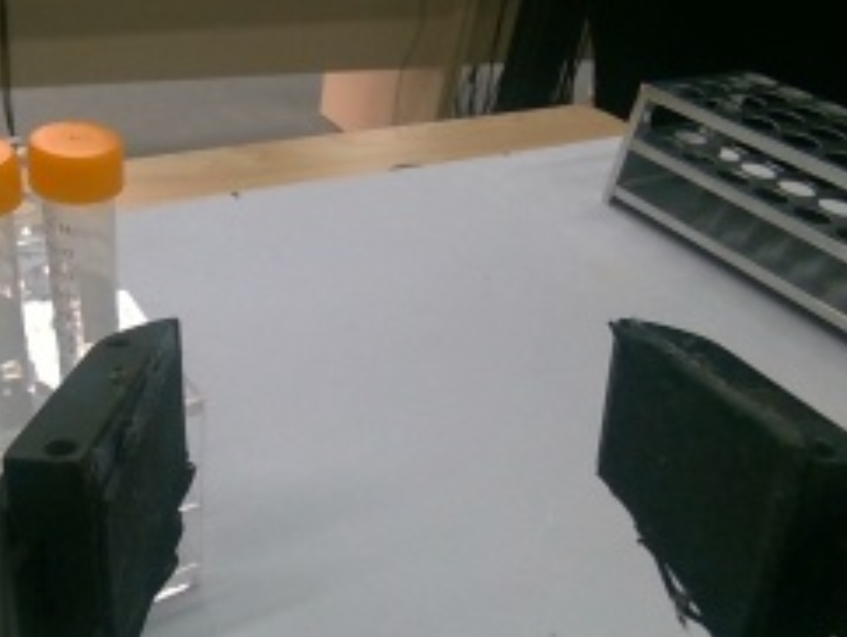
### Does the width of the orange cap seen at 75,145 exceed 4cm?
No

### which of the orange cap seen at 75,145 and the metal rack does the camera see from farther away
The metal rack

### What's the spatial distance between the metal rack seen at 845,211 and the orange cap seen at 75,145?
38cm

